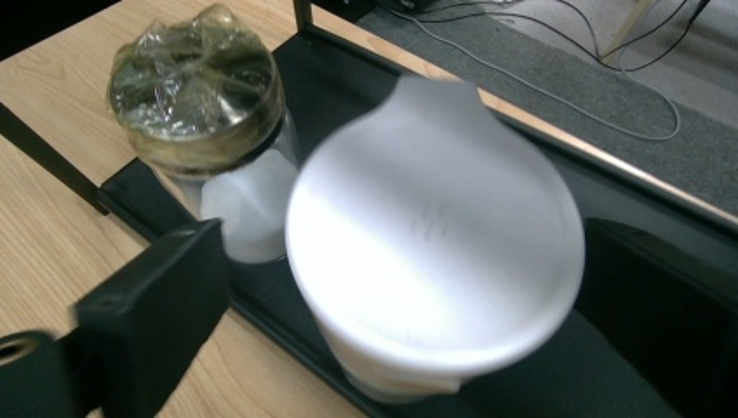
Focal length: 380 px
> distance camera the gold-lidded jar at (199, 89)
I need it in centimeters. Format: JSON
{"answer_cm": 11.7}
> How far away does pixel (157, 87) sit from the point where this was shot (centimeters)? Format: JSON
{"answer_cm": 11.6}
> I'm checking: pixel (664, 47) further than 230 cm from the camera? Format: JSON
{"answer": false}
> Based on this photo, what's the distance between pixel (157, 211) and the gold-lidded jar at (199, 89) (centimeters)? Format: JSON
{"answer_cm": 12.9}
> I want to know how far pixel (157, 211) is from the camera. I need it in centimeters. Format: JSON
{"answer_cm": 21.9}
